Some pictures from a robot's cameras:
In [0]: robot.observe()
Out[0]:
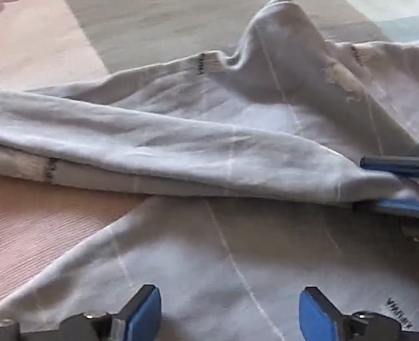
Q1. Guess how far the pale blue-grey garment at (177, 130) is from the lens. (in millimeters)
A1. 211 millimeters

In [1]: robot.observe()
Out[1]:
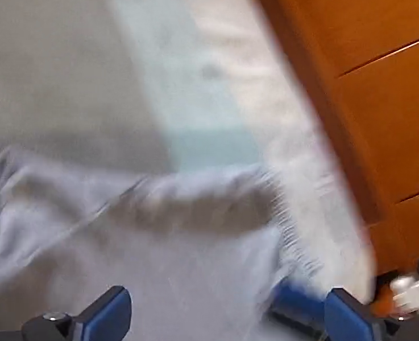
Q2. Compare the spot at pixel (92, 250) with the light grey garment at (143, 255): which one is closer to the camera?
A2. the spot at pixel (92, 250)

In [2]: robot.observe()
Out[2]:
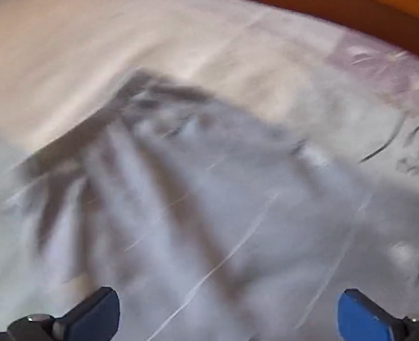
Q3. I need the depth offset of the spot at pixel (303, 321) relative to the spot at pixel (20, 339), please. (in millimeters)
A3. 116 millimeters

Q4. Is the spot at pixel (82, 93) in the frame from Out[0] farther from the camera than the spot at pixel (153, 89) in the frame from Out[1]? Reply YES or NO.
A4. NO

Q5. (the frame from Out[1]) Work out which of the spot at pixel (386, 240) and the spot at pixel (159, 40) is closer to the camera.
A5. the spot at pixel (159, 40)

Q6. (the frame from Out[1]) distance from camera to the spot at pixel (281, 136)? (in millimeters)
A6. 563 millimeters

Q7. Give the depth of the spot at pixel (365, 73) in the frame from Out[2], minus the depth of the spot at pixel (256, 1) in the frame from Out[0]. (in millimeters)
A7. 50 millimeters

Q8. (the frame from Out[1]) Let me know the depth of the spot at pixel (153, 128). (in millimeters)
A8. 316 millimeters

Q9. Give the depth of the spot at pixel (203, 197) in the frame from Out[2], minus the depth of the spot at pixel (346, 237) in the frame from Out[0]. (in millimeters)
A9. 39 millimeters

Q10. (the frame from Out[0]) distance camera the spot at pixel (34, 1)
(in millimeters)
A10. 286 millimeters

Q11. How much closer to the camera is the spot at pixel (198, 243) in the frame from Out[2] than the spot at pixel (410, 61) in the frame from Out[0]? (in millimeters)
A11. 80 millimeters

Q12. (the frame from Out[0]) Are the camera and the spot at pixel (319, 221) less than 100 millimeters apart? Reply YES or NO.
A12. NO

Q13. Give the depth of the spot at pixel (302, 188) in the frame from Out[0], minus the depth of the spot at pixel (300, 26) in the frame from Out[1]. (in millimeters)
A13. -566 millimeters

